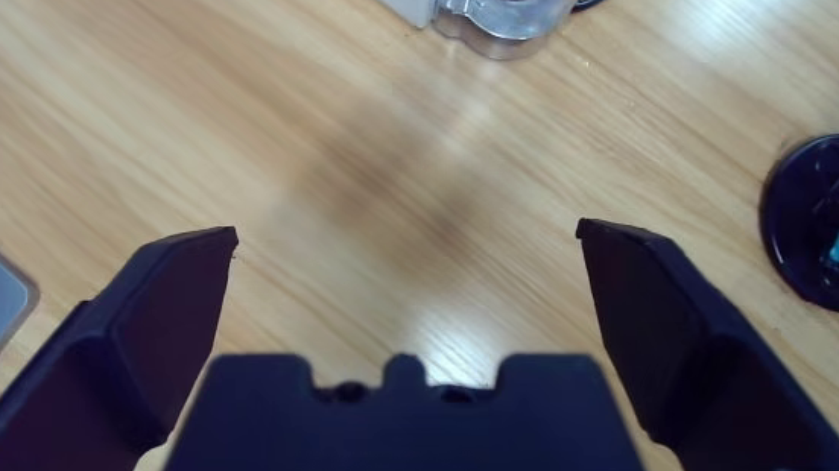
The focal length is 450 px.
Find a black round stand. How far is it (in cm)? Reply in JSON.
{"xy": [821, 222], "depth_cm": 26.2}
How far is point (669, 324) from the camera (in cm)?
8.2
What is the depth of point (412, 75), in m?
0.28
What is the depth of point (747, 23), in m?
0.29
